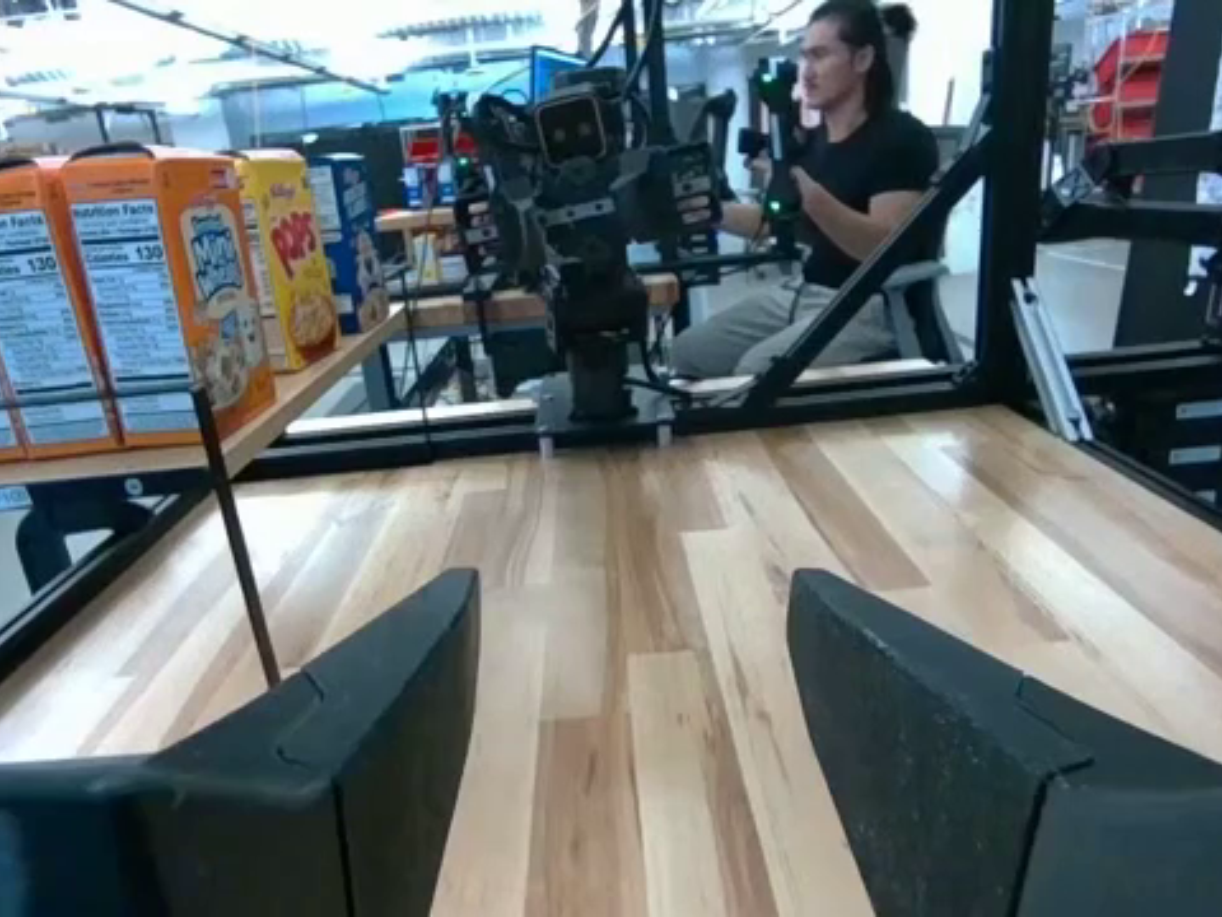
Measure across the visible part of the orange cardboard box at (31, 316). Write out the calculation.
Actual size ≈ 12.1 cm
Opposite edges: (0, 161), (59, 454)
Apparent size = √((59 − 0)² + (454 − 161)²) = 299 px
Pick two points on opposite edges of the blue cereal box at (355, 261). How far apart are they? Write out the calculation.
Actual size ≈ 12.1 cm
Opposite edges: (334, 155), (369, 327)
Apparent size = √((369 − 334)² + (327 − 155)²) = 176 px
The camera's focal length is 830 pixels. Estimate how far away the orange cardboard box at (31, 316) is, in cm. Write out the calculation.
Depth = focal length × actual size ÷ apparent size = 830 × 12.1 ÷ 299 = 33.6 cm
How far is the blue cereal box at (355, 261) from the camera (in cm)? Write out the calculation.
Depth = focal length × actual size ÷ apparent size = 830 × 12.1 ÷ 176 = 57.1 cm
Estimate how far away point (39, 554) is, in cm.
61.9
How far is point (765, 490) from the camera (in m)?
0.621
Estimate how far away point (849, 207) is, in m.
1.880
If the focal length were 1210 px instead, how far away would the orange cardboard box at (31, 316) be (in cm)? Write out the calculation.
Depth = focal length × actual size ÷ apparent size = 1210 × 12.1 ÷ 299 = 49.0 cm
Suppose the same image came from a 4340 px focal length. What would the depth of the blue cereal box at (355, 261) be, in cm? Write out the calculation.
Depth = focal length × actual size ÷ apparent size = 4340 × 12.1 ÷ 176 = 298.4 cm
